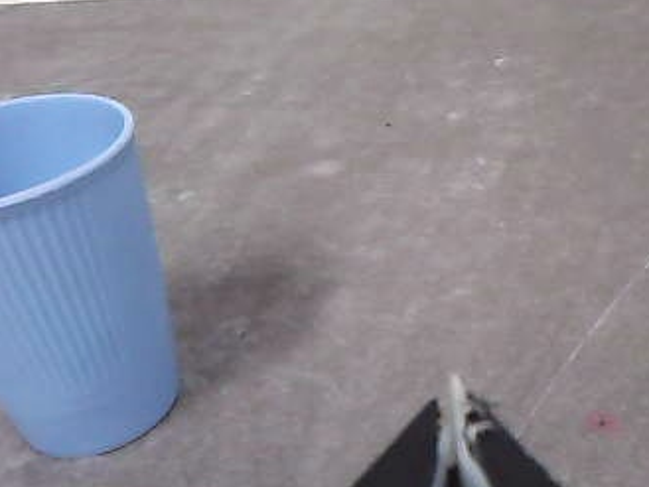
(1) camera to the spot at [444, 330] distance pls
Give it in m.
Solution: Roughly 0.343 meters.
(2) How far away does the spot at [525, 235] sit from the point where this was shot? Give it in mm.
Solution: I'd say 389 millimeters.
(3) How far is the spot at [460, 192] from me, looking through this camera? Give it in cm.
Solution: About 43.3 centimeters.
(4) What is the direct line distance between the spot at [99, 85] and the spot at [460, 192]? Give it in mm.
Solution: Roughly 316 millimeters in a straight line.
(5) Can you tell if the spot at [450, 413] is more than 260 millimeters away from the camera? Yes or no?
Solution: No
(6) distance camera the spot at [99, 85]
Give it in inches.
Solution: About 25.4 inches.
